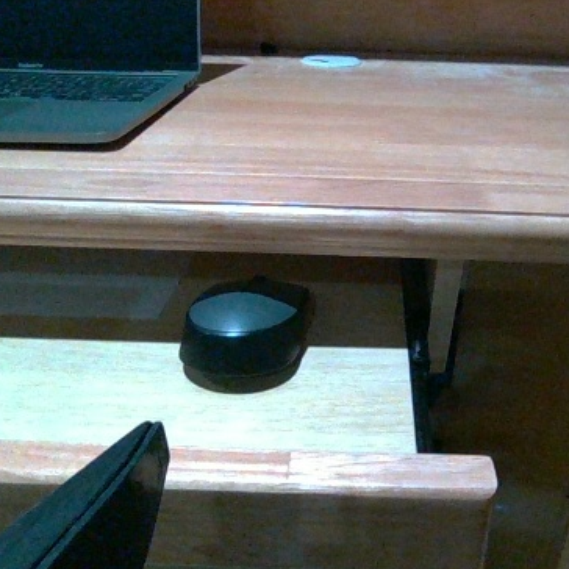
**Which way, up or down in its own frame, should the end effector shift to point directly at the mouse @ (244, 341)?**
down

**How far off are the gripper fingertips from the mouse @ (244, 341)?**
~20.4 centimetres

